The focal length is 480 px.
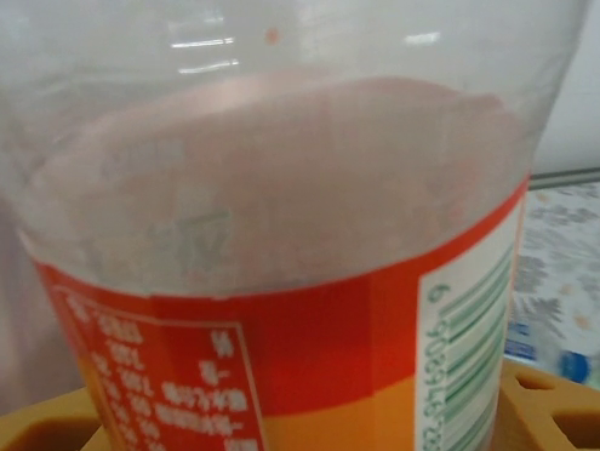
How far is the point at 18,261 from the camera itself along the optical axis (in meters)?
0.299

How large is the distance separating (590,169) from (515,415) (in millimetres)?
830

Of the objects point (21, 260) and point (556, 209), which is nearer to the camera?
point (21, 260)

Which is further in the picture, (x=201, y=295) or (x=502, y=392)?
(x=502, y=392)

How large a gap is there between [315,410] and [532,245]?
66.1 centimetres

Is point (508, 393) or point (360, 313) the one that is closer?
point (360, 313)

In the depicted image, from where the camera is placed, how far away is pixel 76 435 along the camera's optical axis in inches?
2.88

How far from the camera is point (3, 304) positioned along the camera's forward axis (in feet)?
0.959

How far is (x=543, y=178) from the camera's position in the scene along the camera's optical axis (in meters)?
0.720

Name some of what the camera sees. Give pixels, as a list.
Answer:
- orange-red label (296, 320)

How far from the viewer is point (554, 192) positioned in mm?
683

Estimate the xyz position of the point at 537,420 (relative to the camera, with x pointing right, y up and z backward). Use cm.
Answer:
(3.4, -2.8, -6.8)

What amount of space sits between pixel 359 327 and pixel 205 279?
12 mm

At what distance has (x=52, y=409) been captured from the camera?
0.076 meters

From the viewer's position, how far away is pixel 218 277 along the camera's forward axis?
1.34 inches

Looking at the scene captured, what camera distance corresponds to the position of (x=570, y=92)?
0.618 m

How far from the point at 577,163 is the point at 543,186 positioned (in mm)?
114

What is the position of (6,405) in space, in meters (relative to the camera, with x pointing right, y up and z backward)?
(-0.178, -0.109, -0.296)
